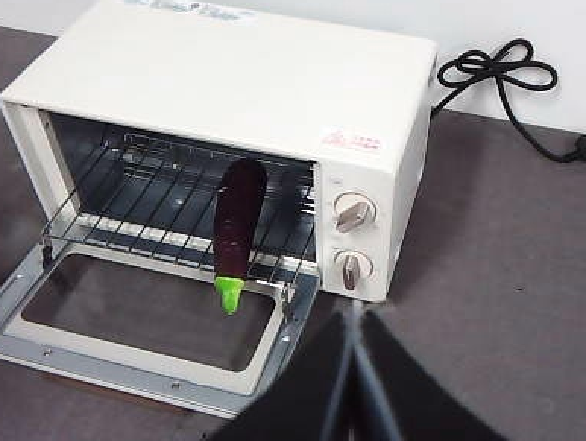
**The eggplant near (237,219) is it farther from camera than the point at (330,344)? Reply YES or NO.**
YES

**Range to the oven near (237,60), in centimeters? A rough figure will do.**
66

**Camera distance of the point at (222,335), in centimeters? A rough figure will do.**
69

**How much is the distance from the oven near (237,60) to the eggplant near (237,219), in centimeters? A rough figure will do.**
16

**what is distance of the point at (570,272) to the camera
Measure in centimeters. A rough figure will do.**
73

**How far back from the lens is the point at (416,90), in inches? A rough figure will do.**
24

